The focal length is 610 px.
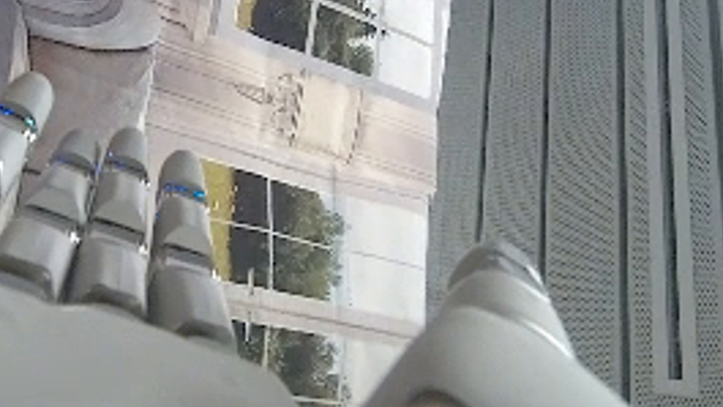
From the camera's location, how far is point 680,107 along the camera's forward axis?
4.970ft

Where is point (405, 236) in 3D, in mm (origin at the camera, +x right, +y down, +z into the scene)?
(55, 44, 973)

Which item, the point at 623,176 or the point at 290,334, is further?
the point at 623,176

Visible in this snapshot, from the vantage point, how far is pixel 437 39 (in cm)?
105.5

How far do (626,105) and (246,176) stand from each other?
43.32 inches

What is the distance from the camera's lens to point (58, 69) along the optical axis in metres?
0.675

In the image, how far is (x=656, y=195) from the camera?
59.77 inches

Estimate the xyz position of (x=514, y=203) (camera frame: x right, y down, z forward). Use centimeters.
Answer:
(37.9, -0.5, 176.7)

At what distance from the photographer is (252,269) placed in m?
0.787

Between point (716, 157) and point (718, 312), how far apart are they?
0.288 meters

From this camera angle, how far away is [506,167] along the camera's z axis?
5.950 feet

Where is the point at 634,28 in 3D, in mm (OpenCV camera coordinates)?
(620, -392, 1631)

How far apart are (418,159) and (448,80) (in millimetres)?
1080

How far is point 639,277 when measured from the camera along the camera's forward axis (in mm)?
1516

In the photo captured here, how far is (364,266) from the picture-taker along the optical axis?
91.1cm

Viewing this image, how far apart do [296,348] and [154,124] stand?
0.329 meters

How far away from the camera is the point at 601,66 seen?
5.502ft

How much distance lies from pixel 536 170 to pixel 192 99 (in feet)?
3.800

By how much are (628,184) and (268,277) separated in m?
1.052
